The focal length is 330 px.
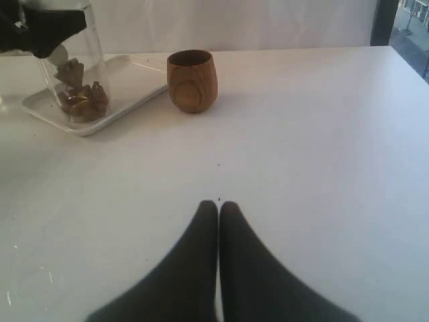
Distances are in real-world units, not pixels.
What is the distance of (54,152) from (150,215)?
0.596 ft

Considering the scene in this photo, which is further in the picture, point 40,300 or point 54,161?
point 54,161

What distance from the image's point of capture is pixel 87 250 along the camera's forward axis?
0.967ft

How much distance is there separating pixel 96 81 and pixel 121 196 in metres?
0.19

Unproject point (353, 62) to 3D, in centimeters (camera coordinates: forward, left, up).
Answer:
(59.8, -25.1, 15.2)

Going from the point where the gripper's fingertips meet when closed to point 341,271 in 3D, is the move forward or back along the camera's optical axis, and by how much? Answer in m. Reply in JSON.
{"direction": "forward", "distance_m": 0.141}

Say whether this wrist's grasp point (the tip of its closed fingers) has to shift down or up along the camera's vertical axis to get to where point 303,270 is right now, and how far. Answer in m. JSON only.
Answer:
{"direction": "down", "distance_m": 0.064}

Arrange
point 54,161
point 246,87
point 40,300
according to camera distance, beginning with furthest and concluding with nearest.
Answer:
point 246,87 > point 54,161 > point 40,300

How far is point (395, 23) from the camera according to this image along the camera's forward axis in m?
0.65

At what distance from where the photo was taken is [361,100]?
48.3 cm

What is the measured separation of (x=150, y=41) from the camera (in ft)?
2.26

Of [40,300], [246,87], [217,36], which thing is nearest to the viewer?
[40,300]

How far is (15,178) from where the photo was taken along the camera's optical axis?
1.263ft

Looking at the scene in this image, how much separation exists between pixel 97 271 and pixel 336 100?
389 mm

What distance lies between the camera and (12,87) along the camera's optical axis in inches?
23.77

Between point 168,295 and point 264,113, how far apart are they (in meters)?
0.42

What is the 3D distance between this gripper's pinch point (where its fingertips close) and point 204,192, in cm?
22.5

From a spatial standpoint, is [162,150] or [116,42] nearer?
[162,150]

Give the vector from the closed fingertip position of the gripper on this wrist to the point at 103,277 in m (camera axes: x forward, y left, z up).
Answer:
(0.152, 0.091, -0.072)

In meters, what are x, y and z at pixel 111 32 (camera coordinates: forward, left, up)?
(0.682, 0.210, 0.235)

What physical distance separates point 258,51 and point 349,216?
0.45 m

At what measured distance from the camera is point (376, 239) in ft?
0.93

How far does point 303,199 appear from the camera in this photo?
12.93 inches

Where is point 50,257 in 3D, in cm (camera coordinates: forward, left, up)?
(29.1, 14.3, -9.6)

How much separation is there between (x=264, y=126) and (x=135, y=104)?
0.651 ft

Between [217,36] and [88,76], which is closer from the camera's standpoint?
[88,76]

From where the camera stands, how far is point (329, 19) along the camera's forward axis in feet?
2.08
